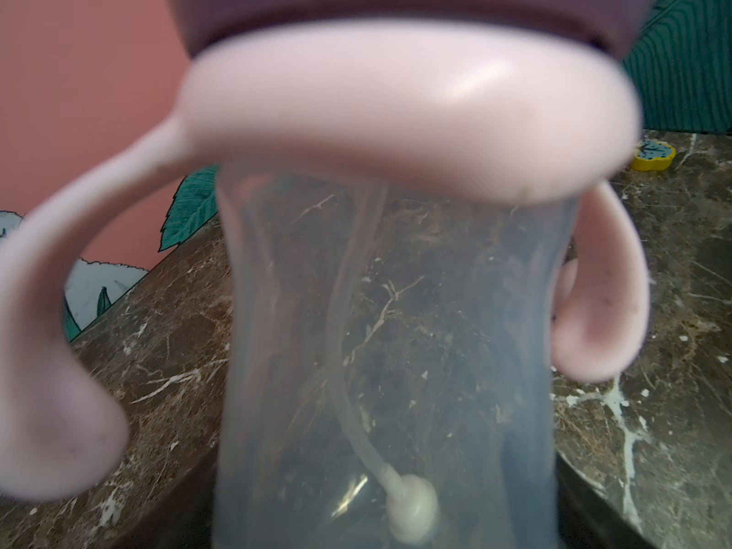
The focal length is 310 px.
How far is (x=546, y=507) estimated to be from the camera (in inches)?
2.95

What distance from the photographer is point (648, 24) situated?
42.7 cm

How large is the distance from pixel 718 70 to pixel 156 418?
838mm

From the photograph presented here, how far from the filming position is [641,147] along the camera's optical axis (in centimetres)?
40.9

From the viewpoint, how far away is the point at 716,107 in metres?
0.445

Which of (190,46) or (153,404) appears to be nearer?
(190,46)

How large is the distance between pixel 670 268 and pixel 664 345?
0.296ft

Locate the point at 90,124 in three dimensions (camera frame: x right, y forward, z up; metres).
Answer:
(-0.372, 0.419, 0.190)

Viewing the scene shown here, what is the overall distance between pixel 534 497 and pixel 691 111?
668 millimetres

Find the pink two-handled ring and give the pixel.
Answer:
(392, 110)

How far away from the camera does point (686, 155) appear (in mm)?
399

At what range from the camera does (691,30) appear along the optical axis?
40.8cm

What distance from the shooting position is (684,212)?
0.347 metres

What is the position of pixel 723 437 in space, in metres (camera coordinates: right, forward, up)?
(0.266, 0.225, -0.113)

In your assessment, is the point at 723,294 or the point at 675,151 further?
the point at 675,151

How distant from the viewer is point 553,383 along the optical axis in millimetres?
272

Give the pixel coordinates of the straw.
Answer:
(336, 370)

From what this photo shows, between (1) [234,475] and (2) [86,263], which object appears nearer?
(1) [234,475]
